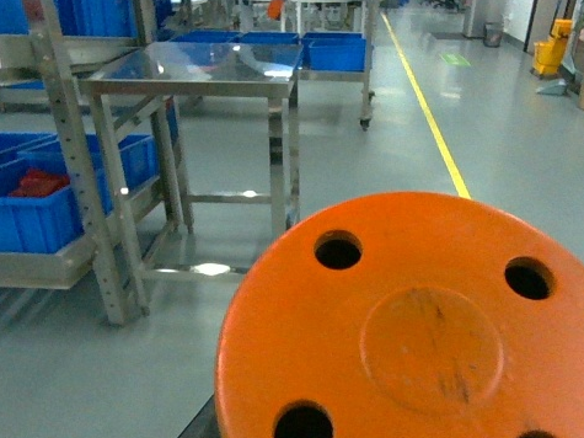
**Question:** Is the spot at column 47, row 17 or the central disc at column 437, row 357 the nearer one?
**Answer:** the central disc at column 437, row 357

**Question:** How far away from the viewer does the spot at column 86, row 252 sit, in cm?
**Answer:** 146.0 centimetres

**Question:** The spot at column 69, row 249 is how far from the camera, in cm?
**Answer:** 138.1 centimetres

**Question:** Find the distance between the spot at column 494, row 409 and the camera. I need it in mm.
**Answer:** 69 millimetres

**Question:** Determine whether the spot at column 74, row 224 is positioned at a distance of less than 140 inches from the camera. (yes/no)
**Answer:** yes

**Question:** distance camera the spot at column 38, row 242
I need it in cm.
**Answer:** 136.2 centimetres

